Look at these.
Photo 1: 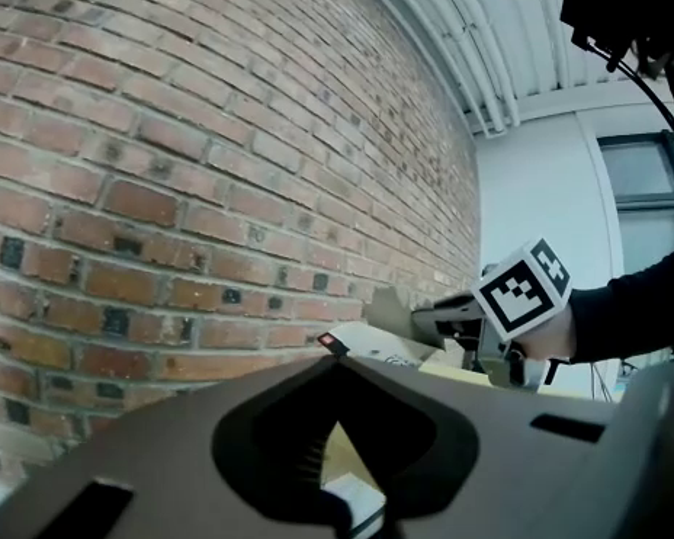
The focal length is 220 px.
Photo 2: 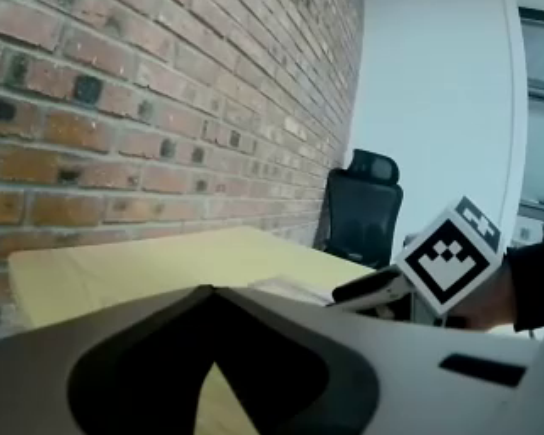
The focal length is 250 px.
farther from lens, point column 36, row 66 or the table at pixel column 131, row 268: table at pixel column 131, row 268
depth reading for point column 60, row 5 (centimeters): 17.8
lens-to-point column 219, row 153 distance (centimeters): 56.9
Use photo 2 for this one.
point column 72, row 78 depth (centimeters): 23.6
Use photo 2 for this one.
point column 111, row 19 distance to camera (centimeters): 24.6
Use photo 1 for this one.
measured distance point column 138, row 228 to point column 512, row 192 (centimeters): 239.6
